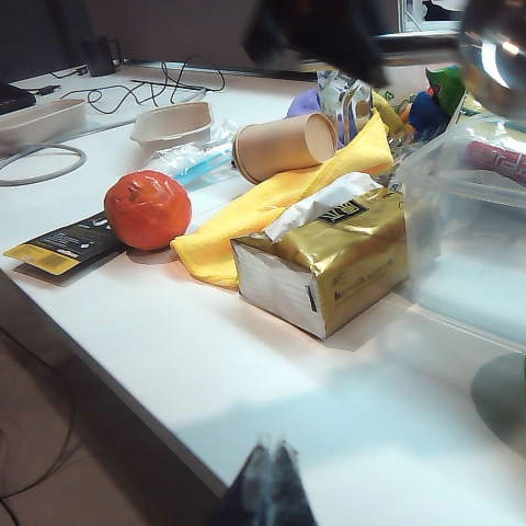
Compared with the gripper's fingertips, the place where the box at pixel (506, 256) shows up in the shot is higher.
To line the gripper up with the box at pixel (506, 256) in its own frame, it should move 12.3 cm right and 3.3 cm down.
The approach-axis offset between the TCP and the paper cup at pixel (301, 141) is 43.3 cm.
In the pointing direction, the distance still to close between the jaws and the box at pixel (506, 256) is 18.6 cm.
